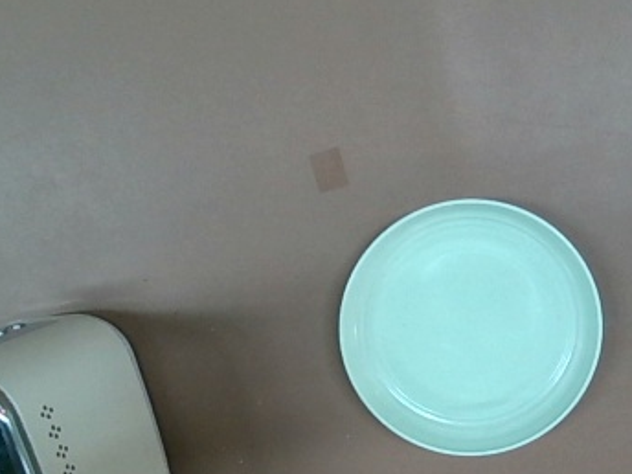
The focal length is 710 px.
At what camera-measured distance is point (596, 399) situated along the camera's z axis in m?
0.537

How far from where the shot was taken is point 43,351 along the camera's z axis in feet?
1.603

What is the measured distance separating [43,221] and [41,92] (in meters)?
0.098

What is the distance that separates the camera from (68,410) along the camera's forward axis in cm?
47.2

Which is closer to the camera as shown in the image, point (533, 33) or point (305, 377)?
point (533, 33)

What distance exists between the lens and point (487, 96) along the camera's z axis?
535 millimetres

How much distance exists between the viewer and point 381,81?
1.795 ft

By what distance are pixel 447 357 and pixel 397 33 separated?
24.7 cm

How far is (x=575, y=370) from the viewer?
20.53 inches

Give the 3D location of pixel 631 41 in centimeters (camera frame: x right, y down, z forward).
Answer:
(23.1, -14.4, 51.4)

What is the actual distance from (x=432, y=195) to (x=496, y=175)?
0.051m

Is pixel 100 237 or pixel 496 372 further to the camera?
pixel 100 237

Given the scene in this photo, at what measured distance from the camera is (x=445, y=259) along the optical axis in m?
0.541

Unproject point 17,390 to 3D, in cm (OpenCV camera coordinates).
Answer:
(-17.5, 9.2, 43.7)

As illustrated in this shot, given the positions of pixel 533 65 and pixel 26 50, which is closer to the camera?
pixel 533 65

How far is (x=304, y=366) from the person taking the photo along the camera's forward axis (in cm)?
57.5

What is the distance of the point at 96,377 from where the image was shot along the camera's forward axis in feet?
1.697

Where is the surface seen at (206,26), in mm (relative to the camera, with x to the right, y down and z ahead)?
(-79, -155, 566)

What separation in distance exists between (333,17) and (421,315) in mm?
231

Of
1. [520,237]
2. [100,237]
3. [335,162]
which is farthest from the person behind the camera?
[100,237]

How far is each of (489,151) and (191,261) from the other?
24.8 cm

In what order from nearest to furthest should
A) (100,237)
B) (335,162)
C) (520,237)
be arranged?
(520,237) → (335,162) → (100,237)

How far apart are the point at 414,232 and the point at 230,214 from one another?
145mm
